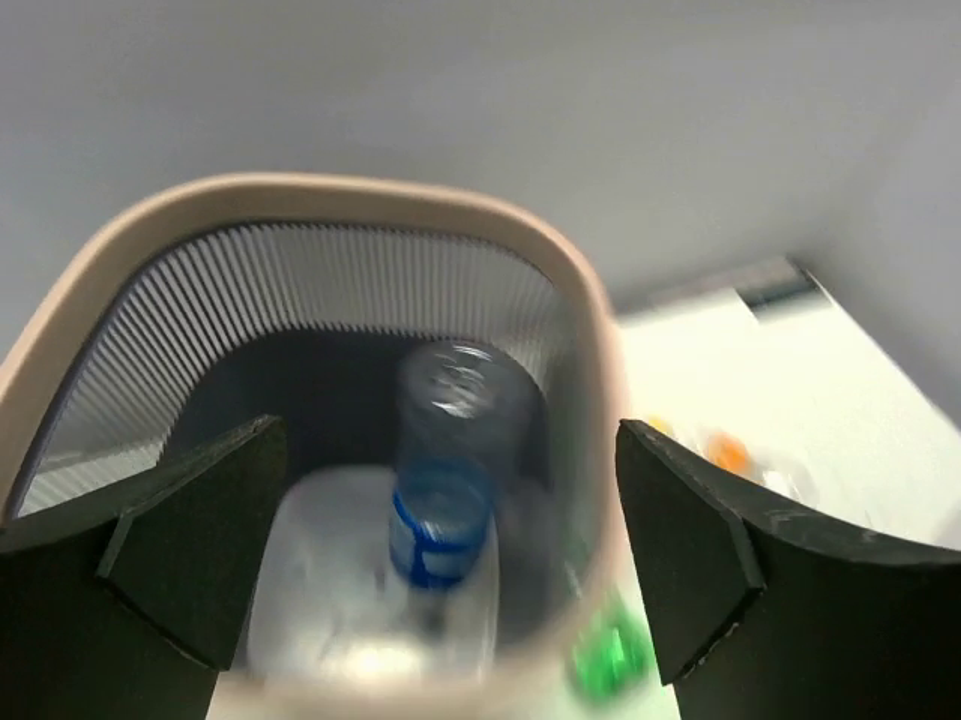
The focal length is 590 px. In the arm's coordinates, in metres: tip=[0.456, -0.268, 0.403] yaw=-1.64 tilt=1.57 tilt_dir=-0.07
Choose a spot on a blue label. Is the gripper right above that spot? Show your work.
Blue label: pixel (440, 504)
Spot straight below the gripper: (434, 698)
Error right in the image ≈ -0.001 m
Error up in the image ≈ 0.094 m
Image right, in the arm's axes = (cos(yaw), sin(yaw)) = (cos(-1.64), sin(-1.64)) = (-0.069, -0.998)
Image up, in the arm's axes = (-sin(yaw), cos(yaw)) = (0.998, -0.069)
Move = error right × image right + error up × image up = -0.001 × (-0.069, -0.998) + 0.094 × (0.998, -0.069) = (0.094, -0.005) m
New position = tip + move = (0.456, -0.268) + (0.094, -0.005) = (0.550, -0.273) m
Length of the move = √(0.094² + (-0.005)²) = 0.094 m
Lined up (within 0.02 m)? 0.094 ≥ 0.02, so no
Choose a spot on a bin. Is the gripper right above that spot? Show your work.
Bin: pixel (346, 198)
Spot straight below the gripper: (434, 698)
Error right in the image ≈ -0.061 m
Error up in the image ≈ 0.200 m
Image right, in the arm's axes = (cos(yaw), sin(yaw)) = (cos(-1.64), sin(-1.64)) = (-0.069, -0.998)
Image up, in the arm's axes = (-sin(yaw), cos(yaw)) = (0.998, -0.069)
Move = error right × image right + error up × image up = -0.061 × (-0.069, -0.998) + 0.200 × (0.998, -0.069) = (0.204, 0.047) m
New position = tip + move = (0.456, -0.268) + (0.204, 0.047) = (0.660, -0.221) m
Length of the move = √(0.204² + 0.047²) = 0.209 m
Lined up (within 0.02 m)? 0.209 ≥ 0.02, so no
